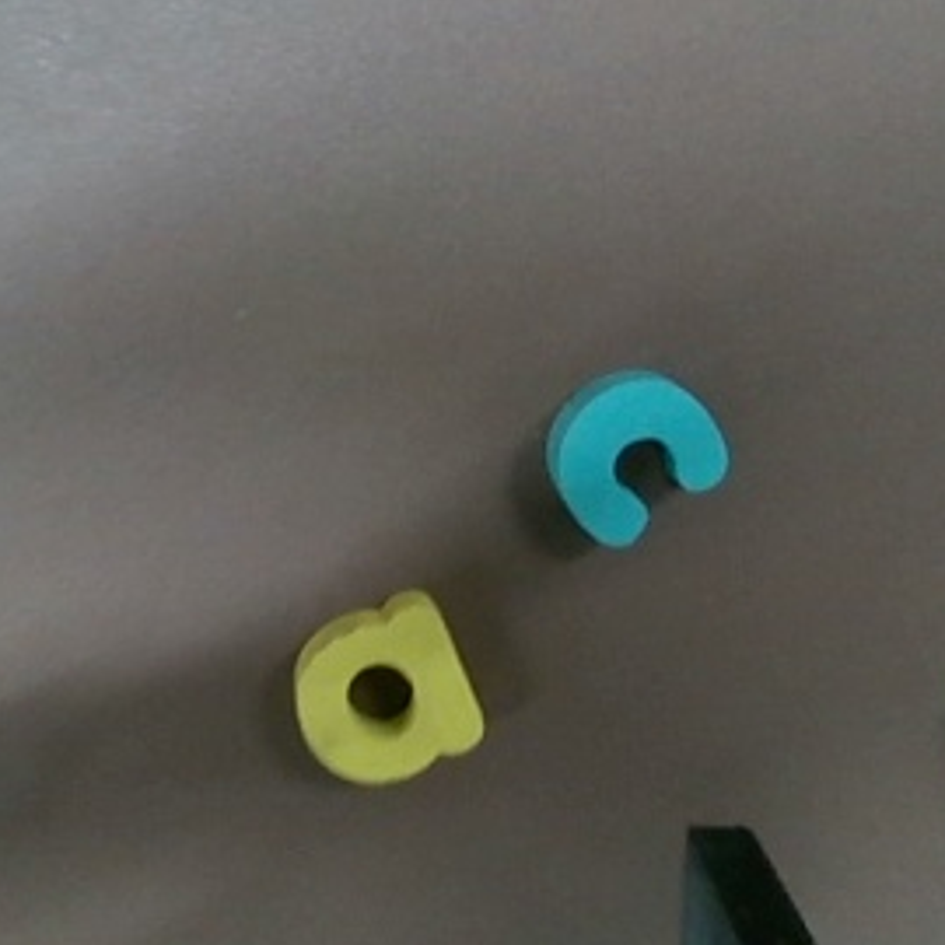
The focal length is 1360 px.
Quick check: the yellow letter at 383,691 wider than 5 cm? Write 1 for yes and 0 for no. 0
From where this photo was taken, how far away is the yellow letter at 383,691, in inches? 8.0 in
